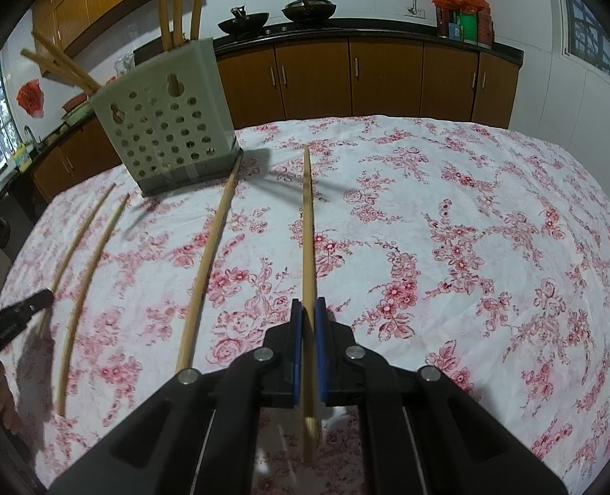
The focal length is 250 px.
From the camera's point of view, is point (307,211) or point (222,341) farther away?
point (307,211)
From the camera's point of view, is point (311,184) or point (286,260) farther away?
point (311,184)
From the camera's point of view, is point (358,97) or point (263,160) farther away?
point (358,97)
dist point (307,211) to point (263,160)? Use cm. Just the number.
10.5
Q: distance between point (222,341) and point (401,93)? Use cm. Just the number.
147.2
If you stretched a string from point (286,260) straight to point (311,184), how long would it be? Use cm. Just the number.
8.3
Could you estimate how far point (401,93) is from the camera? Use cm. Just the number.
110.7
